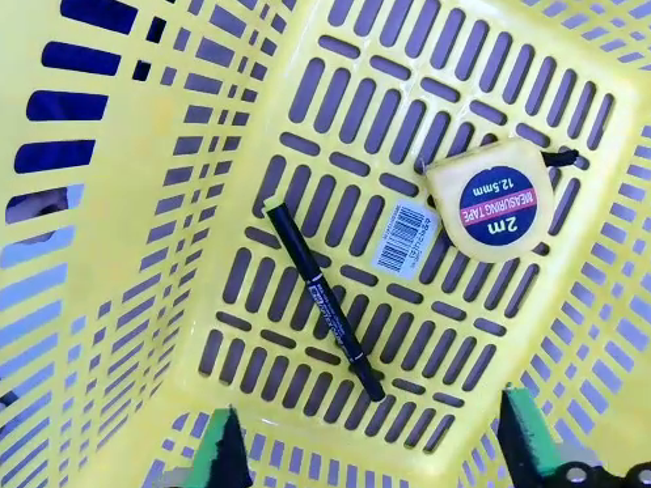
> Tell me the distance between the camera and the round yellow tape measure at (x=494, y=200). Report lengths in inches. Digits only.
8.6
> Tell me the distance between the camera and pixel (x=81, y=130). Report lengths in inches. Digits only.
4.1
> Tell me the distance between the camera and the slim black pen at (x=324, y=302). Report lengths in inches. Digits only.
9.7
